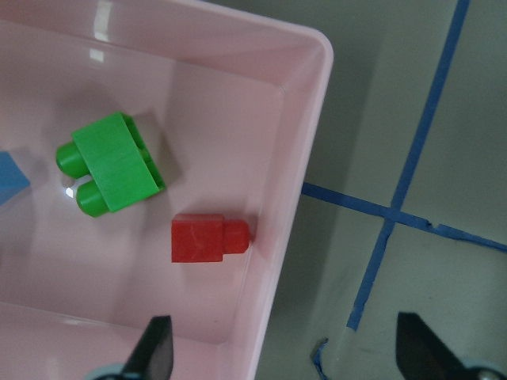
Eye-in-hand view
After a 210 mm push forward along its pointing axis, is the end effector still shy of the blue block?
no

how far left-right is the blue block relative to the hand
Should be 191 mm left.

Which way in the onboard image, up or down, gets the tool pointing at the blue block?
Needs to go up.

